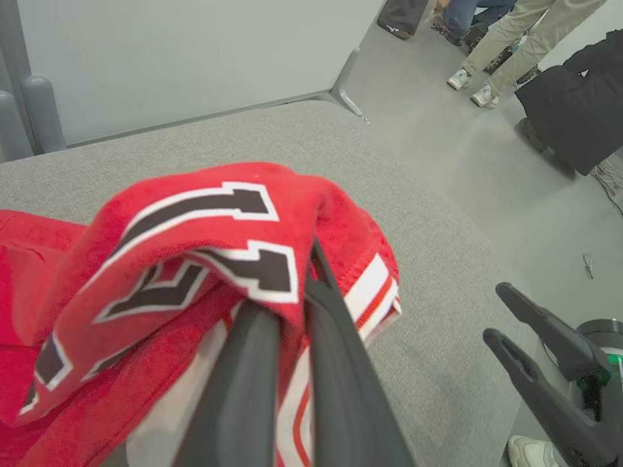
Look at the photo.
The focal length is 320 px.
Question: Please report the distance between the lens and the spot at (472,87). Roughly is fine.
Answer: 2129 millimeters.

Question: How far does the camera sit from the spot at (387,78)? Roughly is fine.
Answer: 1657 millimeters.

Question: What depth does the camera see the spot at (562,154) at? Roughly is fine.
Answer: 1770 millimeters.

